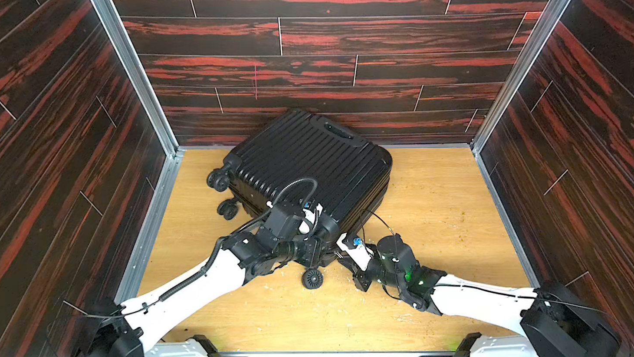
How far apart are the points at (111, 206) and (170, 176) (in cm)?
28.6
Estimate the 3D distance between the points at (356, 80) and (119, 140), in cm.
73.6
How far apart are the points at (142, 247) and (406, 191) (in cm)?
88.5
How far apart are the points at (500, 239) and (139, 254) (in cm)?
111.7
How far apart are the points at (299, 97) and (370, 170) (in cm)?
37.5
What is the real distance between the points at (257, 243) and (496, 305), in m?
0.411
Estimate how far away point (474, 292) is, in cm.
55.0
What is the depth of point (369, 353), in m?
0.794
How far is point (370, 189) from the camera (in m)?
0.855
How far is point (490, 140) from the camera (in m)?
1.200
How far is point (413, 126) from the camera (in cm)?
119.7
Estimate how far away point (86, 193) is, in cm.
79.8
